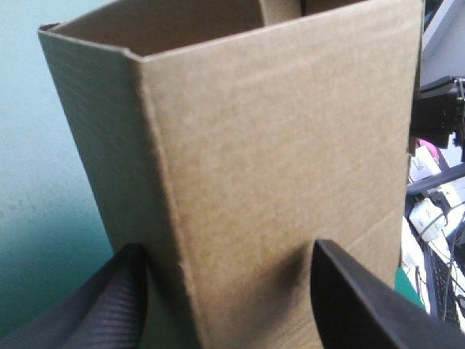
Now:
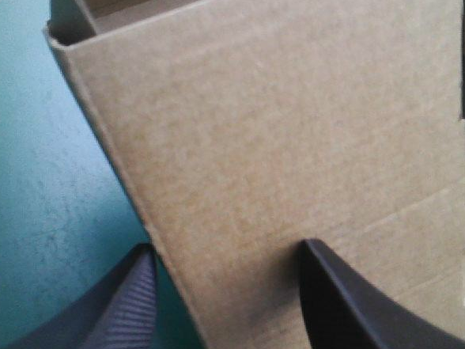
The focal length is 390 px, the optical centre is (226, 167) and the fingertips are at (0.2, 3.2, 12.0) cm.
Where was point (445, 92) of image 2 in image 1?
[401, 128]
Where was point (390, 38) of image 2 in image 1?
[378, 80]
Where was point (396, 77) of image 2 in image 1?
[378, 114]
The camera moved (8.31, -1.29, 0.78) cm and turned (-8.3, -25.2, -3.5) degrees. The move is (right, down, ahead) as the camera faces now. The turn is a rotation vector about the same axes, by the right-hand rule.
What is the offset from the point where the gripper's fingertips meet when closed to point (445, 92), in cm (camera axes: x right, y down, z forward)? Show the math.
In image 1: (401, 128)
Lens distortion: small
Without the rotation = (401, 128) rotated by (8.3, 25.2, 3.5) degrees = (698, 63)
Parallax in x = 698 - 445 = 253 px
Pixels from centre = 698 - 226 = 472 px
Depth = (focal length * move right - pixels from centre * move ahead) / parallax = (390 * 8.31 - 472 * 0.78) / 253 = (3240.9 - 368.16) / 253 = 2872.74 / 253 = 11.4 cm
Right of the camera = (x - centre x) * depth / focal length = (445 - 226) * 11.4 / 390 = 6.4 cm
Down from the camera = (y - centre y) * depth / focal length = (92 - 167) * 11.4 / 390 = -2.2 cm
From the fingertips = (right, down, depth) - fingertips = (6.4, -2.2, 11.4) - (0.2, 3.2, 12.0) = (6.2, -5.4, -0.6) cm
Would closing now pinch that exact spot? no
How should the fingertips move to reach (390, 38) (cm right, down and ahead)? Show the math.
In image 1: (378, 80)
Lens distortion: small
Without the rotation = (378, 80) rotated by (8.3, 25.2, 3.5) degrees = (666, -7)
Parallax in x = 666 - 390 = 276 px
Pixels from centre = 666 - 226 = 440 px
Depth = (focal length * move right - pixels from centre * move ahead) / parallax = (390 * 8.31 - 440 * 0.78) / 276 = (3240.9 - 343.2) / 276 = 2897.7 / 276 = 10.5 cm
Right of the camera = (x - centre x) * depth / focal length = (390 - 226) * 10.5 / 390 = 4.4 cm
Down from the camera = (y - centre y) * depth / focal length = (38 - 167) * 10.5 / 390 = -3.5 cm
From the fingertips = (right, down, depth) - fingertips = (4.4, -3.5, 10.5) - (0.2, 3.2, 12.0) = (4.2, -6.7, -1.5) cm
Would closing now pinch that exact spot? no
